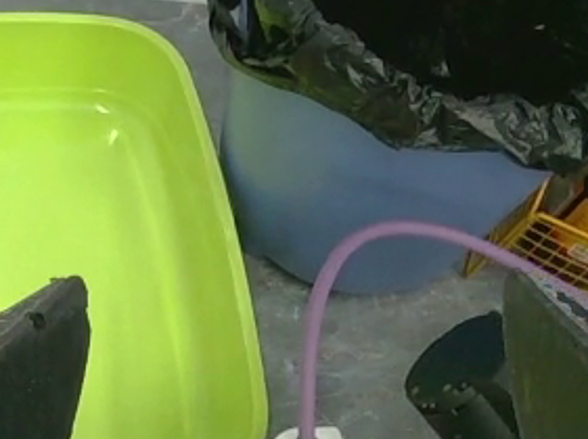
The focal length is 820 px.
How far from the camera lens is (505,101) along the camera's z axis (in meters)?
0.36

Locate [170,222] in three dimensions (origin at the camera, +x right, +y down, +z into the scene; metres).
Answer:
(-0.089, 0.002, 0.594)

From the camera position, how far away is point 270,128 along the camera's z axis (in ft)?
1.55

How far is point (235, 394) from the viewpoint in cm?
49.8

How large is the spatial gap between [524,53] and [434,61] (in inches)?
3.08

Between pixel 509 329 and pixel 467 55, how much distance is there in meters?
0.47

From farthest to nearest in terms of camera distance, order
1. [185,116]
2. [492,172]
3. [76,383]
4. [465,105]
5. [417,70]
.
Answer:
[417,70] > [185,116] > [492,172] > [465,105] > [76,383]

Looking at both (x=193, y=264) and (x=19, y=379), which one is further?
(x=193, y=264)

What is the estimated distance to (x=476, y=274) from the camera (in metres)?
0.65

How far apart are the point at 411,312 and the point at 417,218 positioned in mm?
160

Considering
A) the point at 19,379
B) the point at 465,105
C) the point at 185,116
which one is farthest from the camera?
the point at 185,116

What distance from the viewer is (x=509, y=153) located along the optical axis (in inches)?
14.23

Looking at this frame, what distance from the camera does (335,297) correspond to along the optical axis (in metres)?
0.61

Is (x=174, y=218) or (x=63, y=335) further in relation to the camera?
(x=174, y=218)

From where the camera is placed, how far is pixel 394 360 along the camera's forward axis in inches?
23.45

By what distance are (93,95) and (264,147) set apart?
0.20m

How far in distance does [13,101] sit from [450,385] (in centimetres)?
41.8

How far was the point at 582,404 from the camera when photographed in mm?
106

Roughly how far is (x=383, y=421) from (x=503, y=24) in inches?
11.27

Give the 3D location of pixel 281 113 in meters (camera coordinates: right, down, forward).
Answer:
(-0.007, -0.058, 0.452)

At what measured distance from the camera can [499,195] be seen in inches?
18.06

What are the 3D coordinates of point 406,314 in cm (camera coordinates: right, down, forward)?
(8.5, 7.1, 61.6)

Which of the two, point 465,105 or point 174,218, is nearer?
point 465,105
